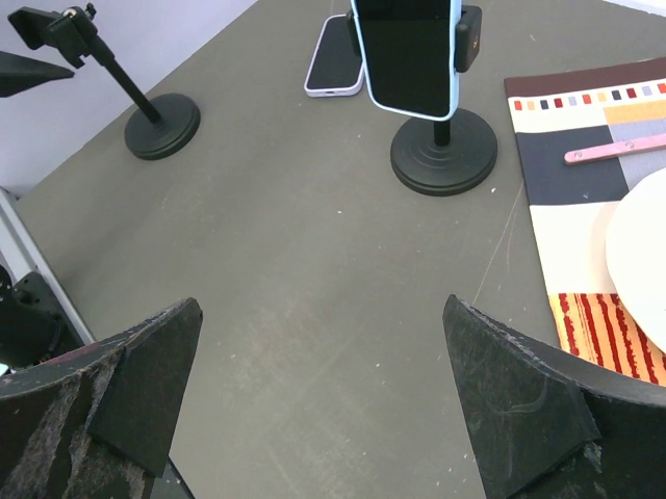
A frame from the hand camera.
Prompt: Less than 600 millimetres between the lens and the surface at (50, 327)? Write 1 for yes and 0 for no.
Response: 1

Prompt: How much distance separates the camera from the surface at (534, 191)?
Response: About 400 millimetres from the camera.

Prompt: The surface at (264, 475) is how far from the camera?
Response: 345 millimetres from the camera.

